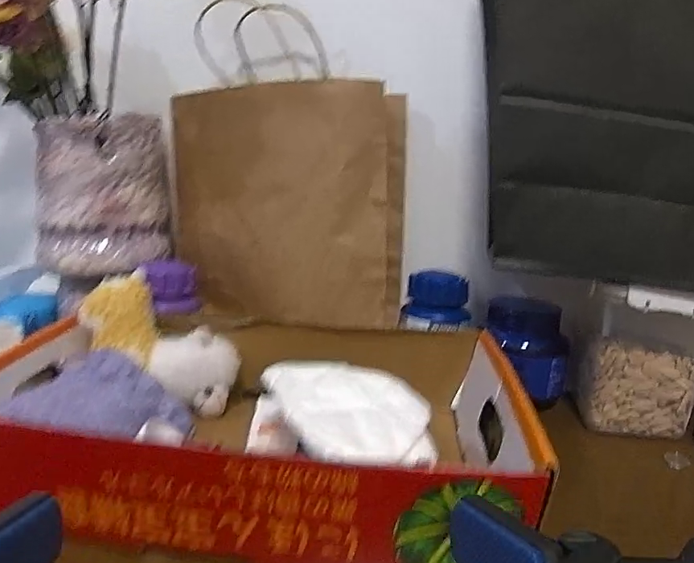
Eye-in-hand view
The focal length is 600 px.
The point at (157, 267) has a depth from the camera of 49.1 centimeters.
The depth of the point at (631, 140) is 39.6 centimeters.
The depth of the point at (145, 16) is 56.1 centimeters.
The distance between the camera and the point at (58, 135) comes out to 46.6 centimeters.
The depth of the point at (345, 500) is 24.5 centimeters.
The camera is separated from the point at (513, 388) by 33.3 centimeters.
